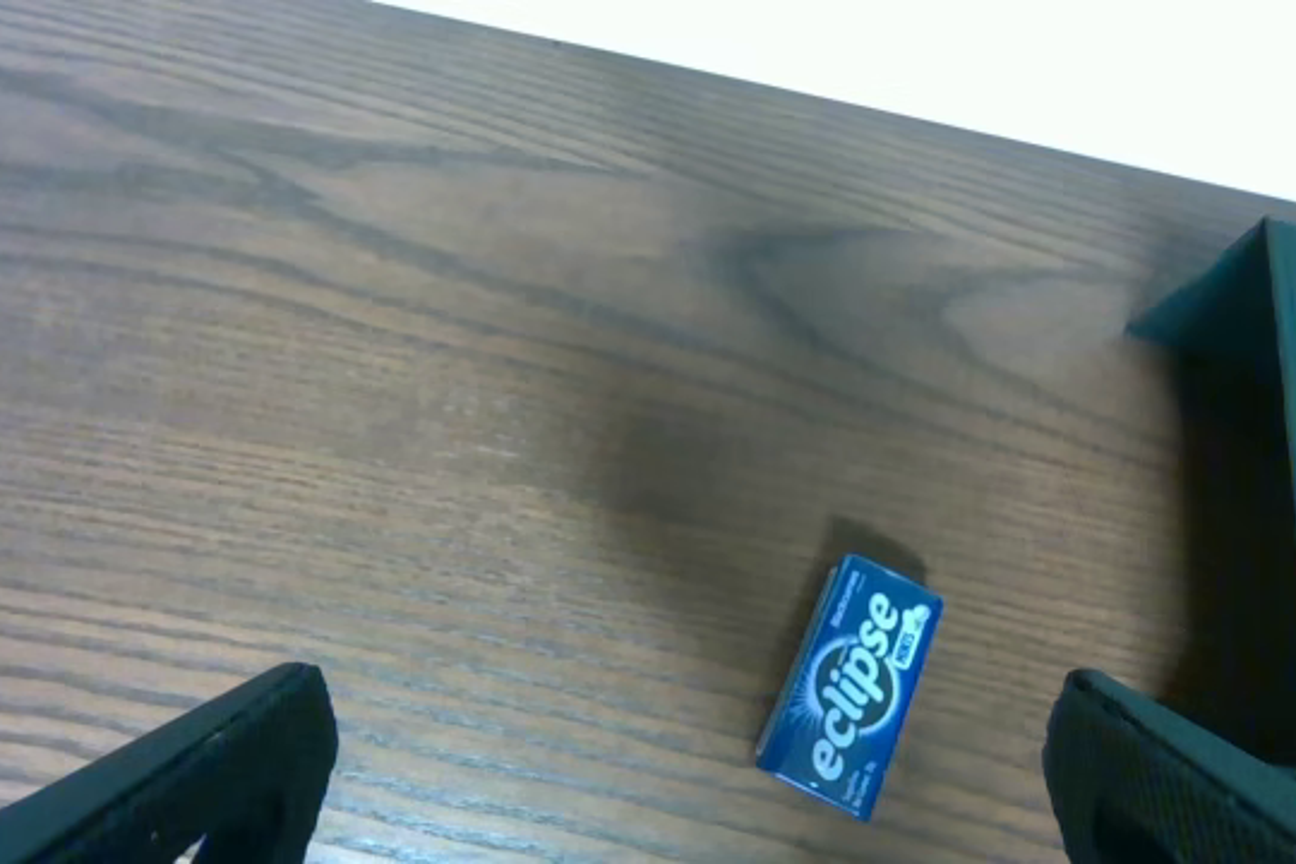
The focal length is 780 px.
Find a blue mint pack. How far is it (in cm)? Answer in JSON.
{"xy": [841, 706], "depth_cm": 25.2}
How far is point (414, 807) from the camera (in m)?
0.248
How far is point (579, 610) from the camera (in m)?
0.274
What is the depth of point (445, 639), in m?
0.265
